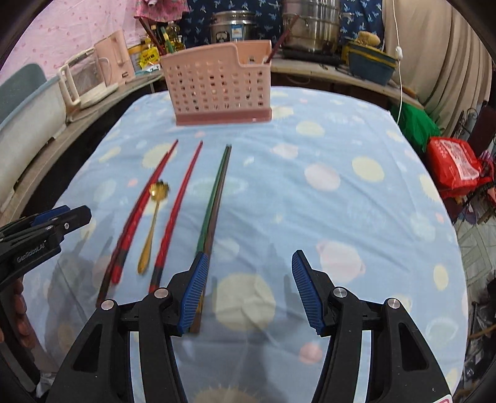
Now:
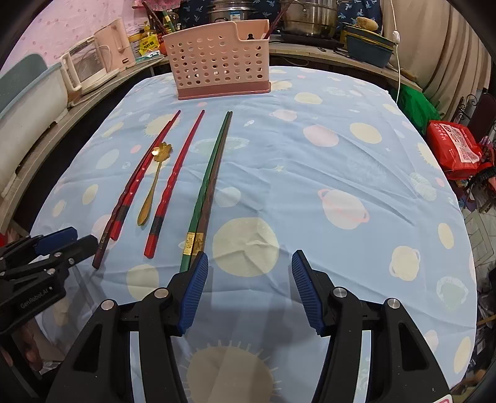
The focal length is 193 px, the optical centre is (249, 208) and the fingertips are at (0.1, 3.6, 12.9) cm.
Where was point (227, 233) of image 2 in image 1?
[226, 289]
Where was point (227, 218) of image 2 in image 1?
[225, 273]
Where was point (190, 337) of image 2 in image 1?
[193, 380]
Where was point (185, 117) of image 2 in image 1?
[183, 148]
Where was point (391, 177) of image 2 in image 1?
[390, 222]
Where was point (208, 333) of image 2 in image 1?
[209, 377]
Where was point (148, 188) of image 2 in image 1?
[147, 232]
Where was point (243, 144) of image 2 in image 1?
[242, 187]
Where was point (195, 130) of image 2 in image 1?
[193, 166]
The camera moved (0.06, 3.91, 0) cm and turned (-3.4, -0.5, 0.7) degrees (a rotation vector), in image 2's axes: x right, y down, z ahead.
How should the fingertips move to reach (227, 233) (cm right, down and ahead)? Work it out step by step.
Same point in image 1: (226, 289)
Lens distortion: too large to triangulate
Estimated depth ≈ 15.6 cm
Right of the camera = (x − centre x) × depth ÷ focal length = (227 − 249) × 15.6 ÷ 193 = -1.8 cm
Down from the camera = (y − centre y) × depth ÷ focal length = (233 − 208) × 15.6 ÷ 193 = 2.0 cm
From the fingertips = (right, down, depth) − fingertips = (-1.8, 2.0, 15.6) − (0.1, 3.6, 12.9) = (-1.9, -1.6, 2.7) cm
Is that point where the fingertips would close? no
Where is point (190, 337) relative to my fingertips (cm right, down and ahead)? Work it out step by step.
Same point in image 1: (193, 380)
Lens distortion: too large to triangulate
Estimated depth ≈ 11.1 cm
Right of the camera ≈ -4.2 cm
Down from the camera ≈ 9.3 cm
From the fingertips = (right, down, depth) − fingertips = (-4.2, 9.3, 11.1) − (0.1, 3.6, 12.9) = (-4.3, 5.7, -1.8) cm
Is that point where the fingertips would close? no
